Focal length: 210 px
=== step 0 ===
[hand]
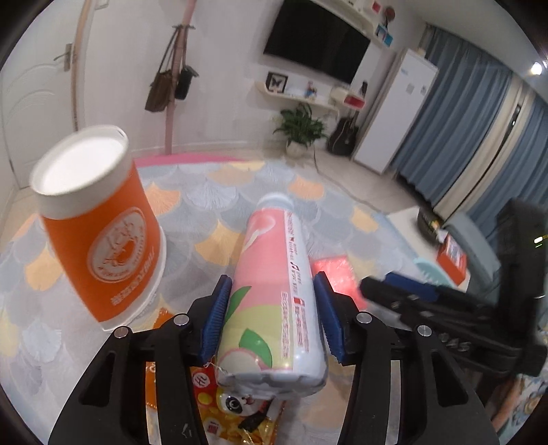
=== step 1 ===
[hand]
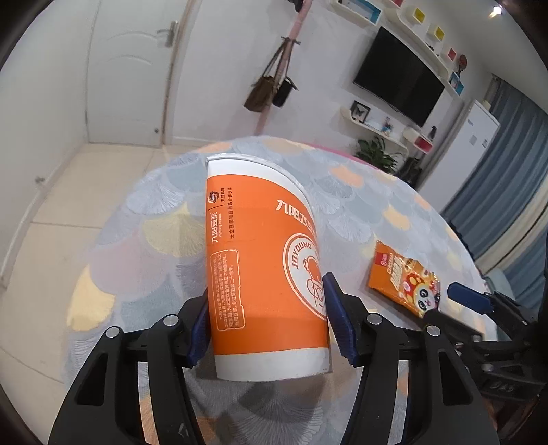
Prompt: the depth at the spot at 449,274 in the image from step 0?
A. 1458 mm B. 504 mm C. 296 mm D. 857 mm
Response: D

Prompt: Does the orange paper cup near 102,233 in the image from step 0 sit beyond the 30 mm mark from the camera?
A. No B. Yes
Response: B

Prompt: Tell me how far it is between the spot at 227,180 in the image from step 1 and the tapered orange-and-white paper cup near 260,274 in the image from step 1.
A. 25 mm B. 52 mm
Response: B

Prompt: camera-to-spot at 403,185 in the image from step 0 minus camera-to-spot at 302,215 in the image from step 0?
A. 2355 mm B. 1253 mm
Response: A

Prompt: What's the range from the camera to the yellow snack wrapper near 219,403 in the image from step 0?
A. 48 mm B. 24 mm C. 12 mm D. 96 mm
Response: D

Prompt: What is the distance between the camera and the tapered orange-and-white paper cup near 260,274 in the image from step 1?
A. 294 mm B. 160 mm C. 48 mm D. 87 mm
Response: D

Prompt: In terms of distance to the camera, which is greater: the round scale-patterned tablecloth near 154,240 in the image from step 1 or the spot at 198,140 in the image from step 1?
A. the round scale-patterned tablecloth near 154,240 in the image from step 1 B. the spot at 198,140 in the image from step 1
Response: B

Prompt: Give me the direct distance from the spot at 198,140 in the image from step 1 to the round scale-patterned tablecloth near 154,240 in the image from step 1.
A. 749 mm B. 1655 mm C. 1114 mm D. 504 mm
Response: B

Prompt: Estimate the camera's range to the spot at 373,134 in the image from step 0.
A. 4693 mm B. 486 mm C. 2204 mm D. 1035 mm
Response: C

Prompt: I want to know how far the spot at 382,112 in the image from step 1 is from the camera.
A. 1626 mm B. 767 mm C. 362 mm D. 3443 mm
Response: A

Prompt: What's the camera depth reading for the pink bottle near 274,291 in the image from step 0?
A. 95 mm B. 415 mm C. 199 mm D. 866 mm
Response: A

